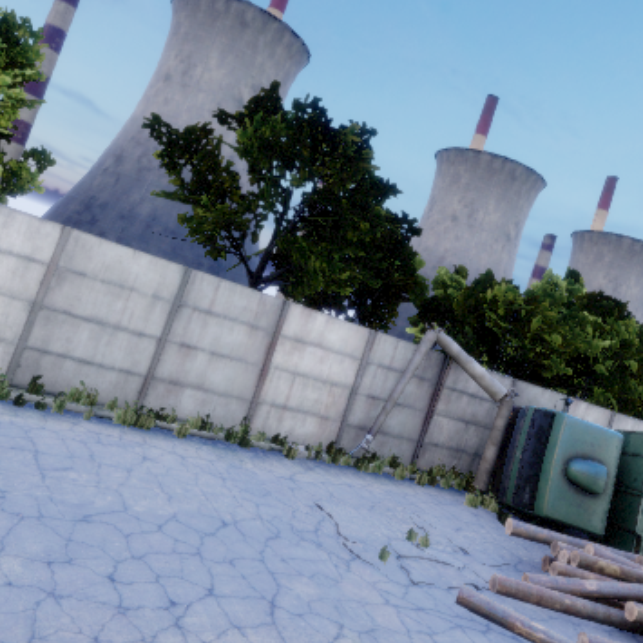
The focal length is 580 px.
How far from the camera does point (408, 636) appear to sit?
28.3 feet

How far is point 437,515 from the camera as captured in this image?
1487 cm

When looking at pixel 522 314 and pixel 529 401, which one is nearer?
pixel 529 401

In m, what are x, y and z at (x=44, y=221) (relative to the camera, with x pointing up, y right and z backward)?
(2.27, -6.13, -12.96)

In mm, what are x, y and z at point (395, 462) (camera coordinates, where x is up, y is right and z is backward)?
(-4056, 2232, -17551)

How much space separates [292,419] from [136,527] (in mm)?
7797

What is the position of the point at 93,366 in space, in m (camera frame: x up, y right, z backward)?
(-0.98, -5.31, -14.03)

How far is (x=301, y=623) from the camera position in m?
8.04

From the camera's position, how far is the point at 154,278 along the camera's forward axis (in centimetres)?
1422

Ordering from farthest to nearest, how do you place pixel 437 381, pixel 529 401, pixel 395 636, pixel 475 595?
pixel 529 401 → pixel 437 381 → pixel 475 595 → pixel 395 636

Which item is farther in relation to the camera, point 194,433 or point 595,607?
point 194,433

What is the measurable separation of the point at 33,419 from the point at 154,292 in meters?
3.88

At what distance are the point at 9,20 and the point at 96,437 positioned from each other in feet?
32.7

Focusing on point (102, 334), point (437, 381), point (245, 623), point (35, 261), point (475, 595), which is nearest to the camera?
point (245, 623)

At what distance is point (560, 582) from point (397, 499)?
4.42 metres

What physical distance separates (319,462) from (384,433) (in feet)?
9.54

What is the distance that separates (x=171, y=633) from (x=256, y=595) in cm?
162

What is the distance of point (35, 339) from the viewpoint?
43.9 feet

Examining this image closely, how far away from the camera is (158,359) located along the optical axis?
47.9 ft

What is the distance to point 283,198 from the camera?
1880cm

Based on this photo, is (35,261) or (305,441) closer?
(35,261)

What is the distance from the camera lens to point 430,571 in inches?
440

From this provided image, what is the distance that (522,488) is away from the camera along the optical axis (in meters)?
16.8
